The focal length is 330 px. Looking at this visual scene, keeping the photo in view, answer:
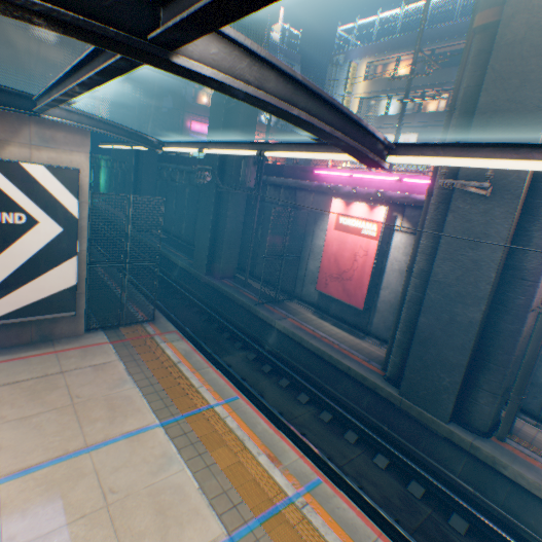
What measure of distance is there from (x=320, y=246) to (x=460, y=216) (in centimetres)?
770

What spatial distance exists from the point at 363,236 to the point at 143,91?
2350 cm

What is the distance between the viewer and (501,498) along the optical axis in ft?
29.3

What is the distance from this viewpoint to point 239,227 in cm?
1933

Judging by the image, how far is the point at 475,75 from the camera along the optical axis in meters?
9.08

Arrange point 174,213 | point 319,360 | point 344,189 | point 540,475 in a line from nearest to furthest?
1. point 540,475
2. point 319,360
3. point 344,189
4. point 174,213

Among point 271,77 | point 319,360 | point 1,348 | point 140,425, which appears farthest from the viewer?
point 319,360

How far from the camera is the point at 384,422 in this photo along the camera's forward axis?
1113 centimetres

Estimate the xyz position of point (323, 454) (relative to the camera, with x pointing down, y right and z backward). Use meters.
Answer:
(5.03, 1.42, -9.46)

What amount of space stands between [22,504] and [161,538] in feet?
8.19

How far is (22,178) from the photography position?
7.94 m

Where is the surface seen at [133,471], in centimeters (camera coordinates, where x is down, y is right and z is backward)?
(397, -276, -659)

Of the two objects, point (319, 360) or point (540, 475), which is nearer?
point (540, 475)

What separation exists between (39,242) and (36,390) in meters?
3.86

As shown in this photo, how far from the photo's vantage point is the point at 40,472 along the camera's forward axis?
6.19 m

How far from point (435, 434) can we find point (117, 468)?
28.5 ft

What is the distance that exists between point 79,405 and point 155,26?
28.2ft

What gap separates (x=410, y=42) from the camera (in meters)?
25.8

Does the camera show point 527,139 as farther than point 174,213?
No

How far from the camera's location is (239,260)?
70.8 ft

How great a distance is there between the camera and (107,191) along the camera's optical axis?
43.4 metres

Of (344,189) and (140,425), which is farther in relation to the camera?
(344,189)

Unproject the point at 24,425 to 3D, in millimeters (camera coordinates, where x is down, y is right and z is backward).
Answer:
(3386, -5458, -7112)
